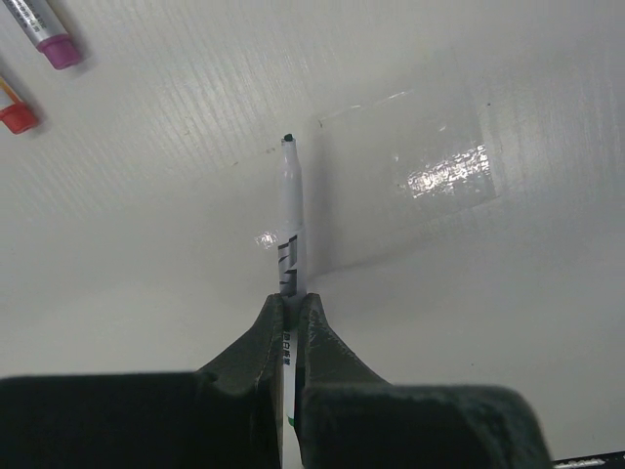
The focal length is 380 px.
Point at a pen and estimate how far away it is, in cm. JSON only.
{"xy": [35, 17], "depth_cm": 11.7}
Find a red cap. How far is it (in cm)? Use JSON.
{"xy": [18, 117], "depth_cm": 13.3}
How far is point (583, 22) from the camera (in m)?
0.110
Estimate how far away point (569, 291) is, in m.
0.154
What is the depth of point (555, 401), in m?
0.184
